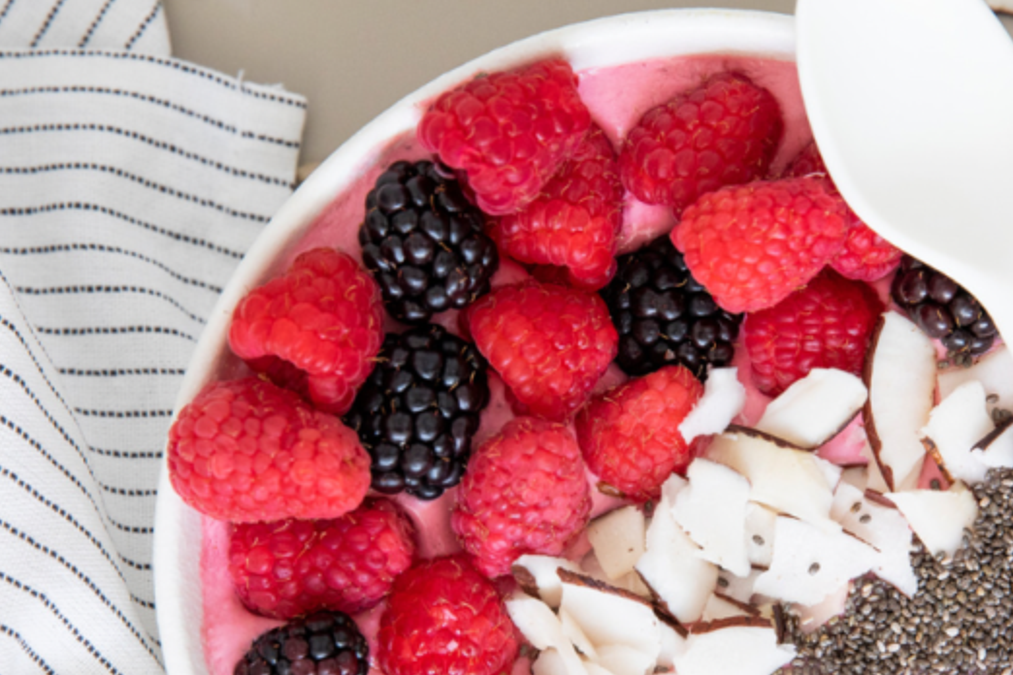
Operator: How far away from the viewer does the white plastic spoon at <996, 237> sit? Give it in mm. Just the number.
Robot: 187
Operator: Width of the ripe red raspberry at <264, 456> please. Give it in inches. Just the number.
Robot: 0.7
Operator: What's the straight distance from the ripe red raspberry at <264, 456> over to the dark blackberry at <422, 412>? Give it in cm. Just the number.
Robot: 2.0
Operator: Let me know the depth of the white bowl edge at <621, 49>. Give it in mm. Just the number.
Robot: 196
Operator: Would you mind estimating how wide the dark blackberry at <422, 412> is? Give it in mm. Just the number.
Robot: 17
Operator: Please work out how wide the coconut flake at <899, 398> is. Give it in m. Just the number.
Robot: 0.008
